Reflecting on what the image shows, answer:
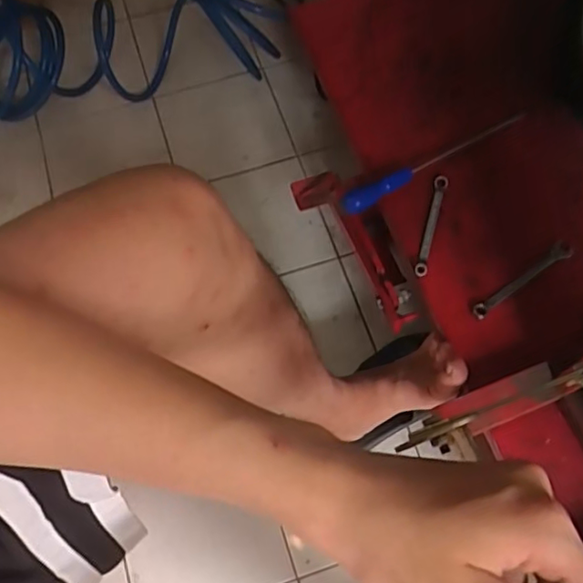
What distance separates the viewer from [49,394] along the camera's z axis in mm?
246

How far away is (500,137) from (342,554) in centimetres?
61.1

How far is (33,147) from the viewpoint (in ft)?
3.138

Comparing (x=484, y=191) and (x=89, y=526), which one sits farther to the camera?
(x=484, y=191)

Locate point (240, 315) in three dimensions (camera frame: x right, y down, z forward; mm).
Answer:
(-36, 17, 423)

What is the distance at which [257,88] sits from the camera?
0.957m

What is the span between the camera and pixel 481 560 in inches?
8.90

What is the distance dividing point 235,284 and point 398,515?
202 millimetres

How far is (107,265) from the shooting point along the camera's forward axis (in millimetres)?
311

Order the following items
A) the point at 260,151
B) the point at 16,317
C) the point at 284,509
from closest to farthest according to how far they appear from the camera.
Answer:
the point at 284,509, the point at 16,317, the point at 260,151

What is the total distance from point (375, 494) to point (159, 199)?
0.189 m

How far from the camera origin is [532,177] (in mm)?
686

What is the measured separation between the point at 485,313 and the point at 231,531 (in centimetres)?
40.9

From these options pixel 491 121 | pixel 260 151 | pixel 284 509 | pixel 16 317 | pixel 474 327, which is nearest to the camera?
pixel 284 509

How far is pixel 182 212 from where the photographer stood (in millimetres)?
332

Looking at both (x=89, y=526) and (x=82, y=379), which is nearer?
(x=82, y=379)

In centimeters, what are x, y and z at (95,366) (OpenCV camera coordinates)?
(-8.5, 3.3, 25.7)

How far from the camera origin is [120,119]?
96.7cm

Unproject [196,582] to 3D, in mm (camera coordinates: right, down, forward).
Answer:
(-117, 358, 727)

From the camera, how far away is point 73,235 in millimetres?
313

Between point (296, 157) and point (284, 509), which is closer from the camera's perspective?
point (284, 509)

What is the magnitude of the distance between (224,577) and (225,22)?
78.8cm

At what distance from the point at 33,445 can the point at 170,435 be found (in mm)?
64
